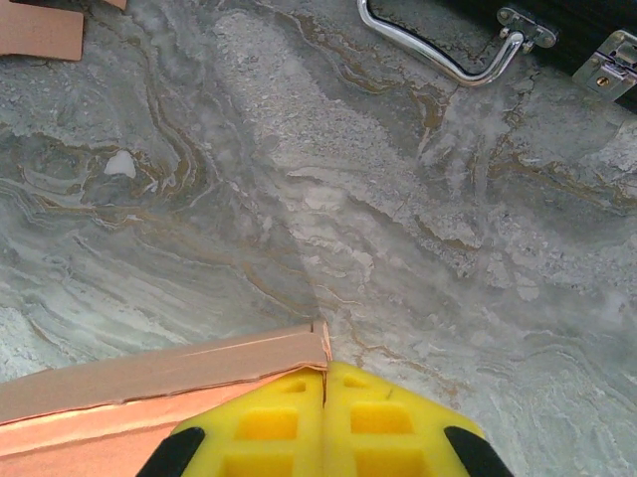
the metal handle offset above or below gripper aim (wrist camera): 7.9 centimetres up
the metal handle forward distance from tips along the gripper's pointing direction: 19.8 centimetres
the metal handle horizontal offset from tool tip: 6.0 centimetres to the right
